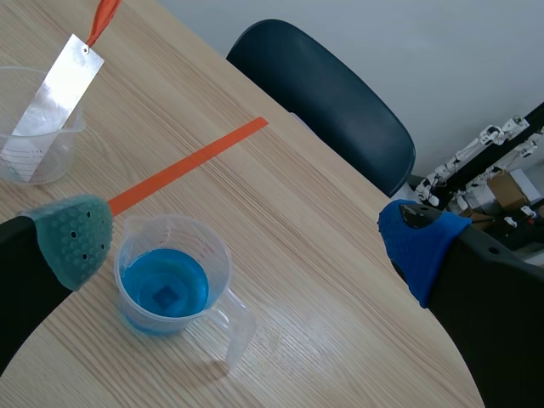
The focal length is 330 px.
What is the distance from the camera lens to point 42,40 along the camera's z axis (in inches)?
18.06

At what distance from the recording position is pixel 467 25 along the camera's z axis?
1.178 meters

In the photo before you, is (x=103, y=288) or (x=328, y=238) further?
(x=328, y=238)

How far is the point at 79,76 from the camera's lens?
0.312m

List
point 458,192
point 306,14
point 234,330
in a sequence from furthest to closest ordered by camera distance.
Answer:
point 458,192 → point 306,14 → point 234,330

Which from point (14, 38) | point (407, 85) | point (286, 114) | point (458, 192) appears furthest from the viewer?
point (458, 192)

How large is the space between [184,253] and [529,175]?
233.1cm

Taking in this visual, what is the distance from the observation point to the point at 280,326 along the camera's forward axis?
1.213 feet

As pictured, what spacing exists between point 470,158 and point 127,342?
1807 mm

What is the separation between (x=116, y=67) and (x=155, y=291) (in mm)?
354

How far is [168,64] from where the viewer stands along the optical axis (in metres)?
0.544

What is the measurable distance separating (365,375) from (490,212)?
1.882 meters

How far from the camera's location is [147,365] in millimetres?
296

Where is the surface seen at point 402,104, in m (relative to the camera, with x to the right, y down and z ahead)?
(0.550, -0.428, 1.456)

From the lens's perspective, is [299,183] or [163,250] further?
[299,183]

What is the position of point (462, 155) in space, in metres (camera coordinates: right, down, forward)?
(0.923, -0.231, 1.642)

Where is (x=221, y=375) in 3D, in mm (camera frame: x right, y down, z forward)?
(-54, 166, 316)

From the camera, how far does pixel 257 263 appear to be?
402 mm

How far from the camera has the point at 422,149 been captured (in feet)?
5.517

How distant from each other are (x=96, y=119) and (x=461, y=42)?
4.331ft

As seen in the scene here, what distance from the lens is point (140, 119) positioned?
45.4cm

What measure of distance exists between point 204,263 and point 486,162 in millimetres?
1765

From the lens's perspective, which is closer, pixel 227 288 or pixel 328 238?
pixel 227 288
